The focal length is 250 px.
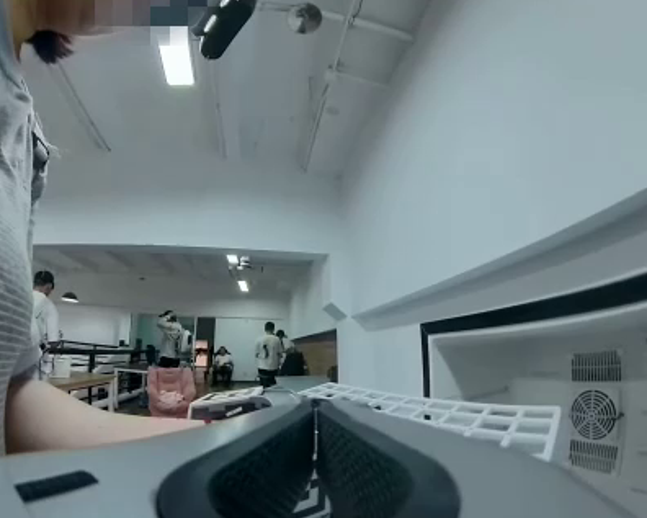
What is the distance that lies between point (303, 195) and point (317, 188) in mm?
197

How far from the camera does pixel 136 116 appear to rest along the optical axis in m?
1.971

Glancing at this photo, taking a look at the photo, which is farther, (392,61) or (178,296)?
(178,296)

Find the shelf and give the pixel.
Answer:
(438, 409)

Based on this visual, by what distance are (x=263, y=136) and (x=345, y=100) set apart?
943mm

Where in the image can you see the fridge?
[602,381]

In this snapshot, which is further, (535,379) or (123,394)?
(123,394)

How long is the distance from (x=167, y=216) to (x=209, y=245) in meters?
0.561

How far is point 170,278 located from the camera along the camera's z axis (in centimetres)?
452.0

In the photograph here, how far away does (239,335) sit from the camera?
4.616m

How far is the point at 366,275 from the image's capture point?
2.059 meters

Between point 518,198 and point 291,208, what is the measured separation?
2118 mm

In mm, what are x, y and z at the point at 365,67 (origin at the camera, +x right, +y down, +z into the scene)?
(321, -1458, 1665)

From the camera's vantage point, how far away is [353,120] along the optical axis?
217.8 centimetres

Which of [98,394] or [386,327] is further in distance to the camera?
[98,394]

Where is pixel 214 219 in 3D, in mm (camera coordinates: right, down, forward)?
(-1071, -405, 2341)

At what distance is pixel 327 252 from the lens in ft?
8.273

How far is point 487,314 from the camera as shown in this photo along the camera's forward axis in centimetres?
29.1

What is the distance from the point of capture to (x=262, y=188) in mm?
2589
